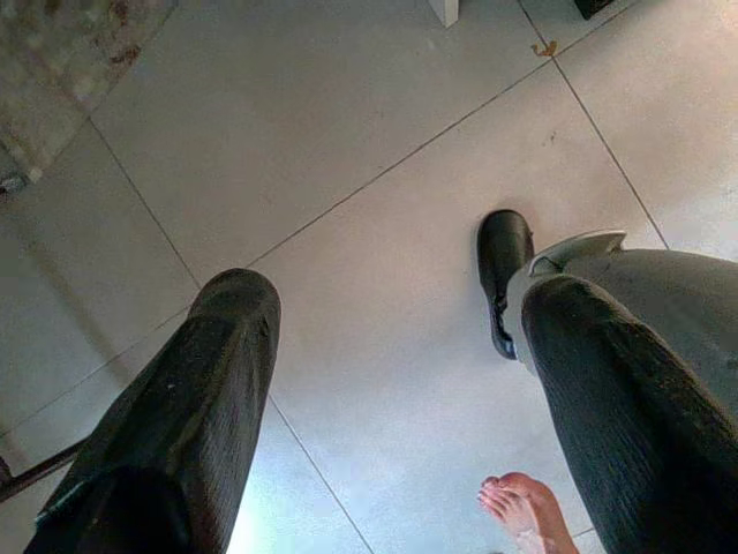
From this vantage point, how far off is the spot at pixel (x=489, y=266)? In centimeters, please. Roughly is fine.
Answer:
60 cm
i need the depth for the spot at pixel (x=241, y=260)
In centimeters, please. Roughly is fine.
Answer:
68 cm
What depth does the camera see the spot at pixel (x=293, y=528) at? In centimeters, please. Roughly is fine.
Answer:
74 cm
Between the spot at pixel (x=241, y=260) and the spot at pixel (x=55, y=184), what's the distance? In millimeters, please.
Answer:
315 mm
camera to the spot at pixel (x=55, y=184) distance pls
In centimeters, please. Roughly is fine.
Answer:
70 cm
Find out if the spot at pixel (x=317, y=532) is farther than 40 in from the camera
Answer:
no
